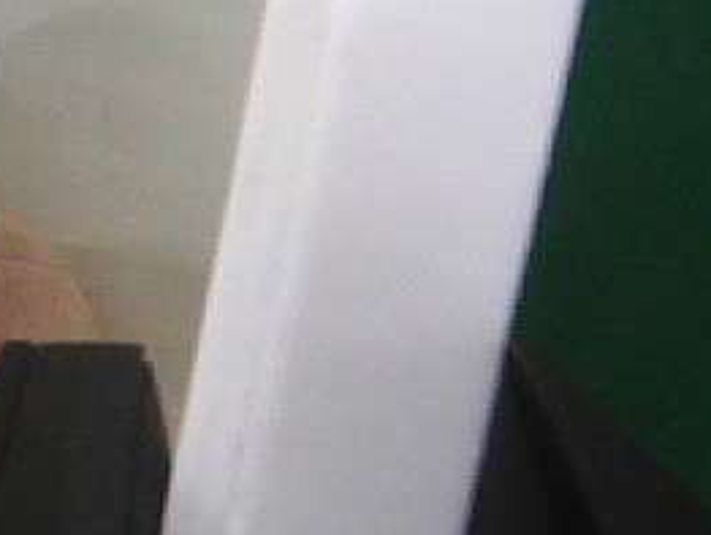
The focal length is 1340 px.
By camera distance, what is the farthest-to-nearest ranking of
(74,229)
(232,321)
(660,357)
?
(660,357), (74,229), (232,321)

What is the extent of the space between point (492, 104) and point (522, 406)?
26 mm

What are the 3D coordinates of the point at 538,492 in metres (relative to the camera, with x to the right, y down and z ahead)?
(0.012, 0.015, 0.095)

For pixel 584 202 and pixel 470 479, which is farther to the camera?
pixel 584 202

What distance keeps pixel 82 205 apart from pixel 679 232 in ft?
0.641

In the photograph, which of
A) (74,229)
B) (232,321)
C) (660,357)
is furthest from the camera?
(660,357)

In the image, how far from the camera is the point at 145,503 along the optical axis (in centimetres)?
9.7

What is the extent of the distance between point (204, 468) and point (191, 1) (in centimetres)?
21.9

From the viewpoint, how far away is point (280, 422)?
0.276 feet

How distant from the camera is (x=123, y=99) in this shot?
0.976 feet

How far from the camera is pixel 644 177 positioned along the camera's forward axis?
416 millimetres

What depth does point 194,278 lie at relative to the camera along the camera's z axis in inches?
11.74

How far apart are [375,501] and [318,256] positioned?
0.051 feet

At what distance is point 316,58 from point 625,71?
353 mm

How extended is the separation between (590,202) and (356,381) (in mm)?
338

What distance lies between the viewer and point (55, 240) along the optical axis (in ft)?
0.984

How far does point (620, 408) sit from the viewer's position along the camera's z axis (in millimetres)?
407

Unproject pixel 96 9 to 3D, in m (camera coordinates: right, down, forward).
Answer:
(-0.058, -0.058, 0.296)

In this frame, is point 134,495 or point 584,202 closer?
point 134,495

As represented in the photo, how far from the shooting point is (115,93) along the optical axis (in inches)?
11.72

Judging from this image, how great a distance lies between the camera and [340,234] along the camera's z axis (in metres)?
0.084

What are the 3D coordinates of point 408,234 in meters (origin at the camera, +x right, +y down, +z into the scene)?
(0.003, -0.002, 0.086)
